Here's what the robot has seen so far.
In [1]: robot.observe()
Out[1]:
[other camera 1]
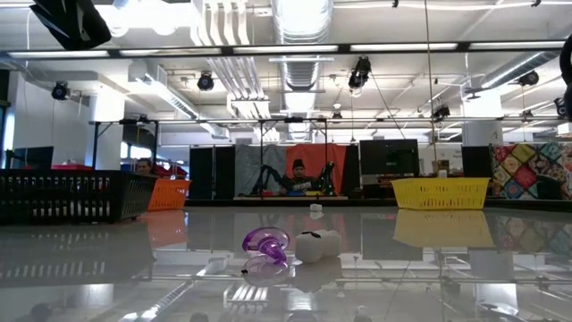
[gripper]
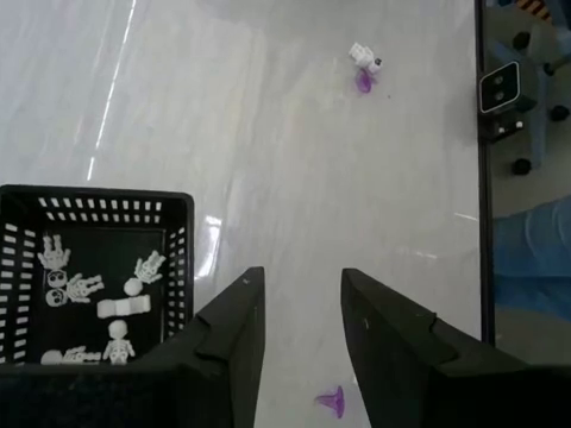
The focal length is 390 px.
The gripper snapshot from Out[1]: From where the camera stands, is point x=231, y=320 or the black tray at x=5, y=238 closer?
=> point x=231, y=320
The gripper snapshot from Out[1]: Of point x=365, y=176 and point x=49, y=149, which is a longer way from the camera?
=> point x=365, y=176
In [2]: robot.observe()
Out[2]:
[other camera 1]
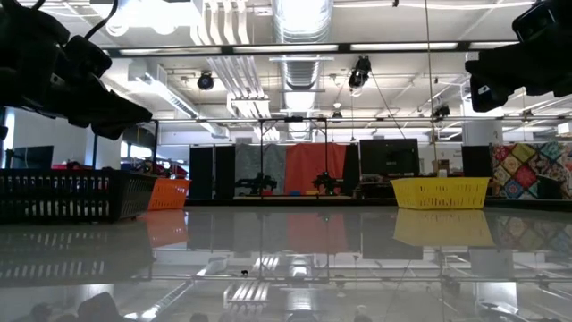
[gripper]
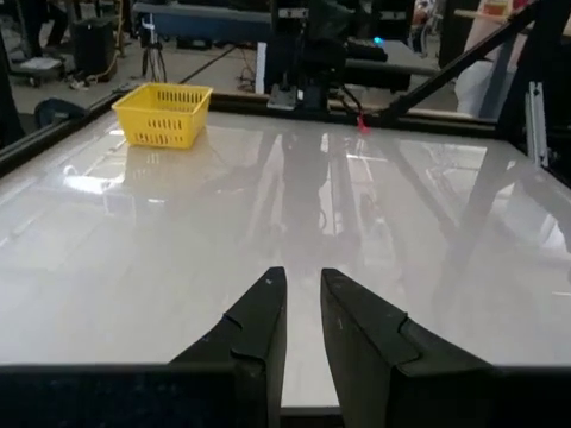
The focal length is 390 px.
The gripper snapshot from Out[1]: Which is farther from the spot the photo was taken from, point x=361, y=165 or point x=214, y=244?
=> point x=361, y=165
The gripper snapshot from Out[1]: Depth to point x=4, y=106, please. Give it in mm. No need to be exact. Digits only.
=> 266
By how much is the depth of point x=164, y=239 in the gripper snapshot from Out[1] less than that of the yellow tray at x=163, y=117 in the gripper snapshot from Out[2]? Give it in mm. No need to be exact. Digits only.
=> 237
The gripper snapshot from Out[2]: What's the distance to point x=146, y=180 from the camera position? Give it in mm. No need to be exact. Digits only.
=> 440
